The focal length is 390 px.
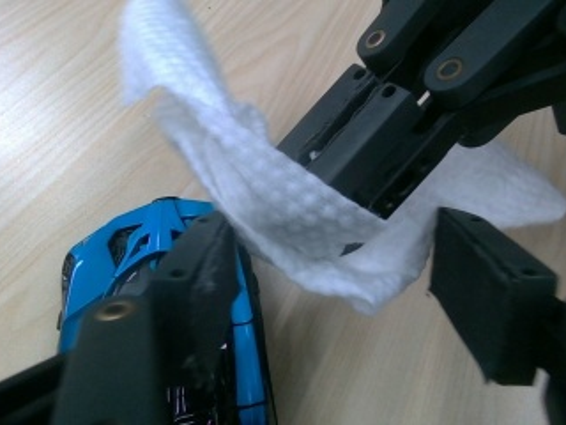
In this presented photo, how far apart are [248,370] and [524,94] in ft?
0.34

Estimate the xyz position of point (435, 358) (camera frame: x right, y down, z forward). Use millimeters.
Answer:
(58, 55, 141)

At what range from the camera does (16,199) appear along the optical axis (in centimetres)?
18.5

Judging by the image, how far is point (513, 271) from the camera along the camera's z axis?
60mm

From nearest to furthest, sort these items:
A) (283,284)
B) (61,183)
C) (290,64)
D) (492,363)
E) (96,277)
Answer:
(492,363)
(96,277)
(283,284)
(61,183)
(290,64)

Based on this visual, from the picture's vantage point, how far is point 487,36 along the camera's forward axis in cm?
6.9

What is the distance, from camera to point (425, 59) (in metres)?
0.09

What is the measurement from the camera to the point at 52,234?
17.4 centimetres

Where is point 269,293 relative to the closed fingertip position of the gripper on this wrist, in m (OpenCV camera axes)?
(-0.020, 0.025, 0.044)

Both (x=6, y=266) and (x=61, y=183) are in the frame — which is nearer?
(x=6, y=266)

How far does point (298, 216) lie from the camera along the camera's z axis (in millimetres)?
79

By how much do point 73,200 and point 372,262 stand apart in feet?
0.51

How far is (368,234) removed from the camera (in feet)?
0.27

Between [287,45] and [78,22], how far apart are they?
0.474 feet

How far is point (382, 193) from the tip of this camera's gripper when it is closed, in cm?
3.3

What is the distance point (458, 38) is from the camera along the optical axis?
0.07m

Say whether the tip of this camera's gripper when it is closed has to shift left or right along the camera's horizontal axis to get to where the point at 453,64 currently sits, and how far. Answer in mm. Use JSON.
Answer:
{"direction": "right", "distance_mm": 18}

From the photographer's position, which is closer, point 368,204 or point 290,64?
point 368,204

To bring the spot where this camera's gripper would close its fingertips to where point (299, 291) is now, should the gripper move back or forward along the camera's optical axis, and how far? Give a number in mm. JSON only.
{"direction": "forward", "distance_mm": 44}

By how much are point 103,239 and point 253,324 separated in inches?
2.62

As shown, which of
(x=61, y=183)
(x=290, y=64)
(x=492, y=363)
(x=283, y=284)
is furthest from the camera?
(x=290, y=64)

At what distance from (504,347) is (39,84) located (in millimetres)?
266

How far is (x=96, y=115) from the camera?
8.48 inches

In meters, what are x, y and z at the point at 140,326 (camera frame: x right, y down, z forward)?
(-0.023, 0.018, 0.062)

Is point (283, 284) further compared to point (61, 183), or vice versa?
point (61, 183)

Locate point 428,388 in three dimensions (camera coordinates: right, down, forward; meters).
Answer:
(0.053, 0.064, 0.136)

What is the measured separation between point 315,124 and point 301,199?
0.065ft
